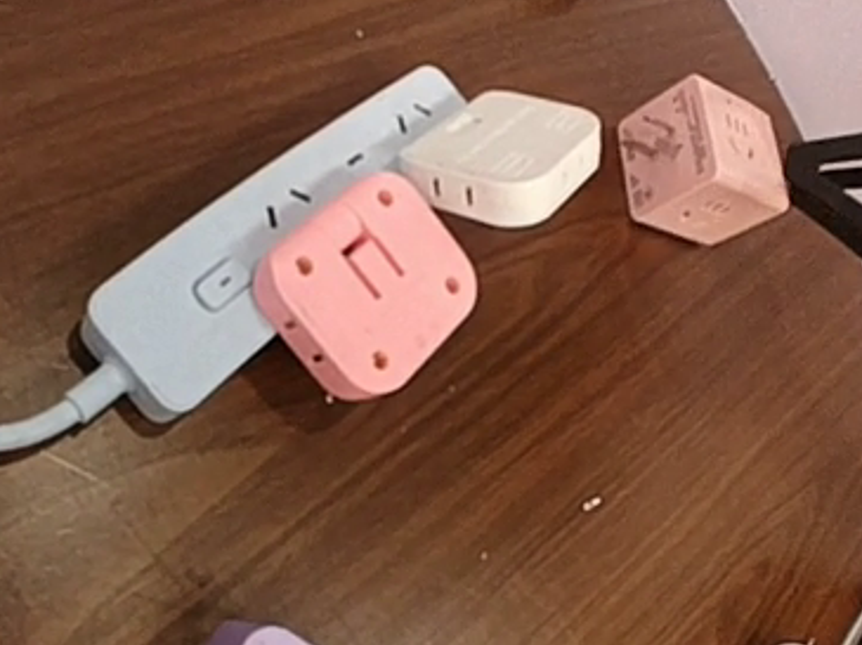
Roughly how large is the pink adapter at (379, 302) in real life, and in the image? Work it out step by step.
Real span: about 5.6 cm
Opposite edges: (312, 215), (425, 361)
Span in pixels = sqrt((425 - 312)^2 + (361 - 215)^2) = 185 px
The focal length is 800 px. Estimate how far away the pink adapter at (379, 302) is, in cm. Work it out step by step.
Distance = focal length * real span / span in pixels = 800 * 5.6 / 185 = 24.2 cm
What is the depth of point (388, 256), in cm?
24.3
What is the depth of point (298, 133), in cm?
28.6
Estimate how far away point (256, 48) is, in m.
0.283
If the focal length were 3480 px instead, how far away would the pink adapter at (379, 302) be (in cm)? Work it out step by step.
Distance = focal length * real span / span in pixels = 3480 * 5.6 / 185 = 105.3 cm
